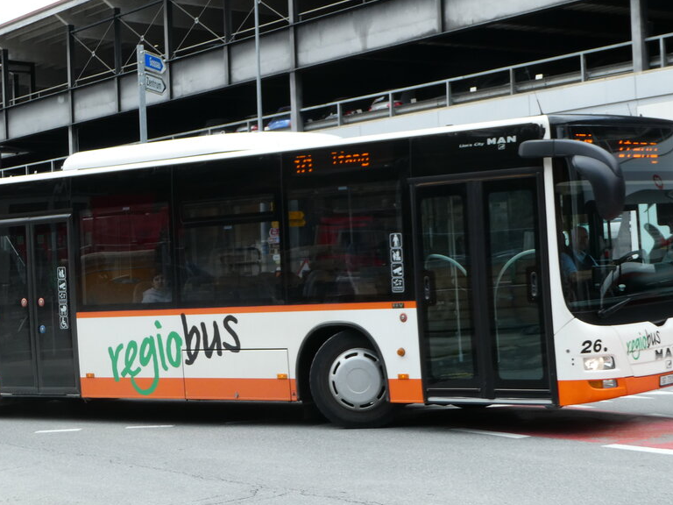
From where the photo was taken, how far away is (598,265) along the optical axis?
10.4 meters

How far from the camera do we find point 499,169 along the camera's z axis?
421 inches

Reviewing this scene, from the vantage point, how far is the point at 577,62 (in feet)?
128

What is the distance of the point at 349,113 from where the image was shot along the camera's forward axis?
3498 cm

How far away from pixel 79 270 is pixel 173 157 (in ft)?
5.92

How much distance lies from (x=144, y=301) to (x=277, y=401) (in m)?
1.90

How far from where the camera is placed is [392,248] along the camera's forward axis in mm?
11277

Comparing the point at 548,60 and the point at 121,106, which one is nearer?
the point at 548,60

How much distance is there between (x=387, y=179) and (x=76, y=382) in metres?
4.61

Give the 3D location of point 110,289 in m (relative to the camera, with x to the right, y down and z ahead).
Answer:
(-2.54, 0.42, 13.13)

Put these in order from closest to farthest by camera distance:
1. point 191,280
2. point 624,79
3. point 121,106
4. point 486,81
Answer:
1. point 191,280
2. point 624,79
3. point 486,81
4. point 121,106

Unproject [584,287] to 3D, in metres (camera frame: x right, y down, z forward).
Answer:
(2.16, 0.30, 10.38)

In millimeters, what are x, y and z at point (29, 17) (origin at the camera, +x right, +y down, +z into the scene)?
(-12044, -9234, 45382)

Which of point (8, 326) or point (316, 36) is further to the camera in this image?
point (316, 36)

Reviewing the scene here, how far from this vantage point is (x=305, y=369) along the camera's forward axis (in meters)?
12.0

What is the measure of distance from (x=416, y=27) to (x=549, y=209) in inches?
875

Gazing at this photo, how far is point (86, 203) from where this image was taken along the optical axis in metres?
13.3

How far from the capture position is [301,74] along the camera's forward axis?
36327mm

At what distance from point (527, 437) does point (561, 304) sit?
130 centimetres

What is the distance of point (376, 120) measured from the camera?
109ft

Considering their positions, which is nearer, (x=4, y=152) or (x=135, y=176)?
(x=135, y=176)

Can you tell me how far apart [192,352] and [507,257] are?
12.4ft

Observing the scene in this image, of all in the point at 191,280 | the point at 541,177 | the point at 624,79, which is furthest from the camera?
the point at 624,79
